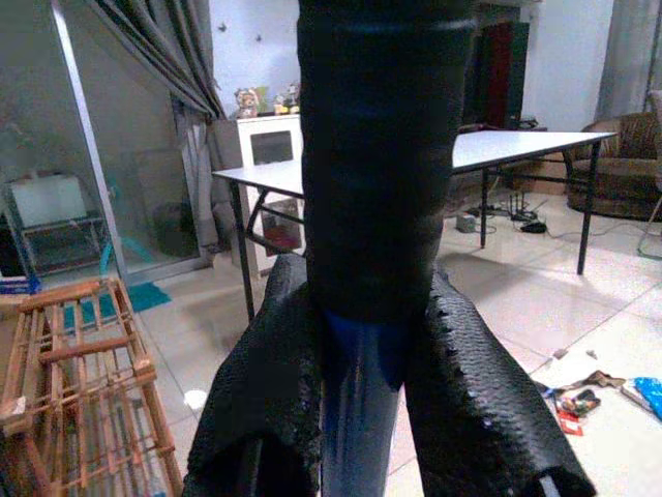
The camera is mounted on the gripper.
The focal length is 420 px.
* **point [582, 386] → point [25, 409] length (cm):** 145.6
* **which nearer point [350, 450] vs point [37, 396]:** point [350, 450]
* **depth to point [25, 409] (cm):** 72.2
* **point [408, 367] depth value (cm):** 7.8
